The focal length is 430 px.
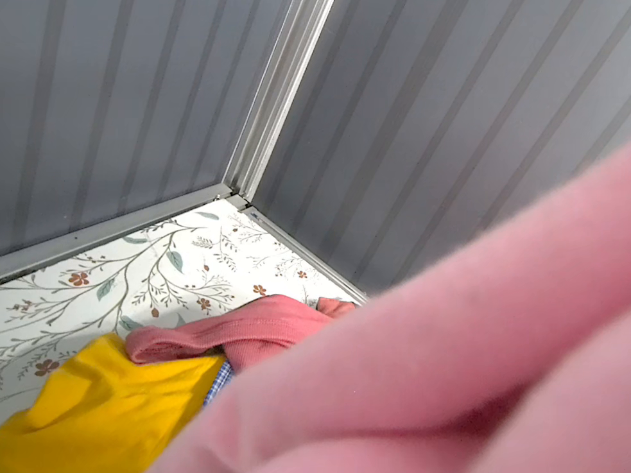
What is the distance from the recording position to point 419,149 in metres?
0.573

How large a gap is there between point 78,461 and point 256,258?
31.9 cm

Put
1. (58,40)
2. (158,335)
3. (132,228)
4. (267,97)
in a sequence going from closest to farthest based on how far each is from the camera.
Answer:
(158,335) → (58,40) → (132,228) → (267,97)

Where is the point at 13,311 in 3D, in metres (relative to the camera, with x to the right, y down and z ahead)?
(-0.233, 0.055, 0.386)

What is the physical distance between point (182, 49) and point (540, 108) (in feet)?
1.334

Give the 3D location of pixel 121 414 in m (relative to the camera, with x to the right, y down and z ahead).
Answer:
(-0.110, 0.097, 0.276)

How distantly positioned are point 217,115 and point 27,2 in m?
0.268

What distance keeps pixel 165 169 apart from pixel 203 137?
0.064m

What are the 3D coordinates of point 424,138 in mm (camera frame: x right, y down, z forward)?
(150, -124, 565)

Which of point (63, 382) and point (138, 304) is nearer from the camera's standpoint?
point (63, 382)

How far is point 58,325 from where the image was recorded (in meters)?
0.392

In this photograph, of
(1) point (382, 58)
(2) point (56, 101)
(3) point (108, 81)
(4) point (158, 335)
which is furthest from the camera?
(1) point (382, 58)

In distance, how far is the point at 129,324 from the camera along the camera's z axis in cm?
41.8

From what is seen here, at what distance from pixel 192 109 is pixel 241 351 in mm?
316

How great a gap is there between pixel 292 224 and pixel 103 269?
30.8 cm

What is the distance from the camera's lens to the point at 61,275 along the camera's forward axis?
1.408 ft

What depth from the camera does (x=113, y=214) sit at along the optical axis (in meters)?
0.542

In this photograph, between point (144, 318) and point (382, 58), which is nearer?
point (144, 318)

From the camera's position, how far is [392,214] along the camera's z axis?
0.620 metres

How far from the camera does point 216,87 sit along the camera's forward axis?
1.806 feet

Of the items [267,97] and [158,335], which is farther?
[267,97]

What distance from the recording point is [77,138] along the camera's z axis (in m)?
0.434

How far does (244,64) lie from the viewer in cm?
56.9
